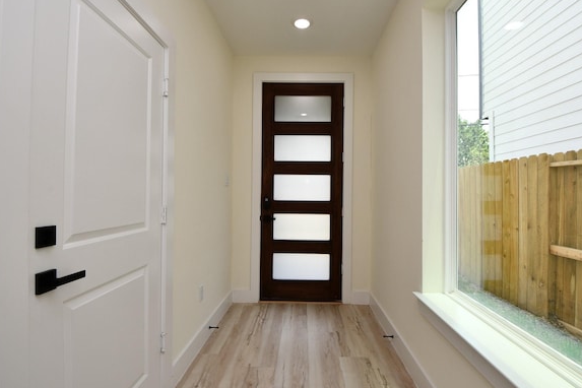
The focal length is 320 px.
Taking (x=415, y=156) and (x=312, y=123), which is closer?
(x=415, y=156)

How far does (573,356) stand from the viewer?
3.43 ft

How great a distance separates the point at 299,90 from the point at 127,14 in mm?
2269

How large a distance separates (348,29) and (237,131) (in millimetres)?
1503

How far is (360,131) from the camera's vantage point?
3.44 meters

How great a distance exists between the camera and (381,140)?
296 centimetres

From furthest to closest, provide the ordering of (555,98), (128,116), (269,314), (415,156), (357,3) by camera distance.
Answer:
(269,314), (357,3), (415,156), (128,116), (555,98)

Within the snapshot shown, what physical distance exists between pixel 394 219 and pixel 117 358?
6.45 ft

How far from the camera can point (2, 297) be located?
858 millimetres

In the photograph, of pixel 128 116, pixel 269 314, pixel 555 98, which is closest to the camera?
pixel 555 98

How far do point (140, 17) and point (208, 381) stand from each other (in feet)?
6.63

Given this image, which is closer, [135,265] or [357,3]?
[135,265]

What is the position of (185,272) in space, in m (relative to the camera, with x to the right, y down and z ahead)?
(-0.69, 0.51, 2.14)

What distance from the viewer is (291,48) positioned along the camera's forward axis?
10.8 feet

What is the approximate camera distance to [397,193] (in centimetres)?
242

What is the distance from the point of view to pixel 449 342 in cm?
152

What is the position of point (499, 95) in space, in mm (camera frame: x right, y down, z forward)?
(961, -452, 1458)

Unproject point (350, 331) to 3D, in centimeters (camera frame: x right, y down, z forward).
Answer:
(51, 116, 272)

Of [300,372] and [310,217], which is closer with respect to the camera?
[300,372]

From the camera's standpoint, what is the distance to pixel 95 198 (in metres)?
1.24

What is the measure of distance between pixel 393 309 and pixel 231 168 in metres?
2.06

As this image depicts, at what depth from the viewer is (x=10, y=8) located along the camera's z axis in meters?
0.84

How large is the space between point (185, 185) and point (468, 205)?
66.7 inches
